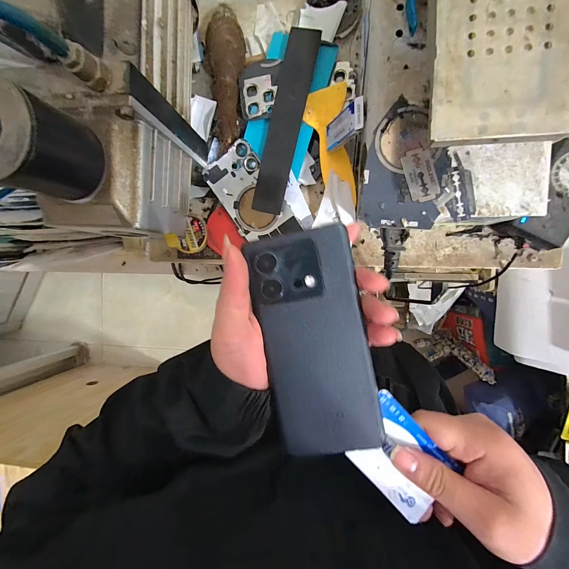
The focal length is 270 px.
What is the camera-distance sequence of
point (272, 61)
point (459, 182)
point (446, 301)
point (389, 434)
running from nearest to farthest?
1. point (389, 434)
2. point (459, 182)
3. point (272, 61)
4. point (446, 301)

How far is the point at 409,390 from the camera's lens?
11.64 inches

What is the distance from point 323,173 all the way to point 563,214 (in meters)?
0.222

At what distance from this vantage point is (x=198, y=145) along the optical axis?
0.276 m

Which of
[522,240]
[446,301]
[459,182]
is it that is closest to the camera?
[459,182]

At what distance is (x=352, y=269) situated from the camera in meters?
0.185

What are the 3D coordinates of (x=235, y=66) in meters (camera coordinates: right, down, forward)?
(-0.054, -0.238, 0.289)

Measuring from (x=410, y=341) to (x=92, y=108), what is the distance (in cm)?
123.7

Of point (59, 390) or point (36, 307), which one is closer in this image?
point (59, 390)

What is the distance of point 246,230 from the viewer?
31.4 centimetres

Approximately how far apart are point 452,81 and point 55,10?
0.791ft

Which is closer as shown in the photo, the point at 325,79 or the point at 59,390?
the point at 325,79

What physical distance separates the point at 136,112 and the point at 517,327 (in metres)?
0.953

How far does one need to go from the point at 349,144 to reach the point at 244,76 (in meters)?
0.141

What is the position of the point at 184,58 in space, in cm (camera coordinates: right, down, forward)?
(-9.2, -20.8, 24.3)

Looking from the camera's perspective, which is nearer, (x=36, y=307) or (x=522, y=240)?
(x=522, y=240)

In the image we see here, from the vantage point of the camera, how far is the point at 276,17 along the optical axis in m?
0.302

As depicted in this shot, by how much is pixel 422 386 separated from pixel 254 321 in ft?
0.751

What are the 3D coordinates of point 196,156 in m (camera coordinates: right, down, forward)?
(-0.090, -0.129, 0.268)

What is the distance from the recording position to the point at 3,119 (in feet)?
0.463

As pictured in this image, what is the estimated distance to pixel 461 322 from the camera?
1.033 meters

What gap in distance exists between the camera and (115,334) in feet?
5.054

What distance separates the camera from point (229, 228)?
1.039 feet
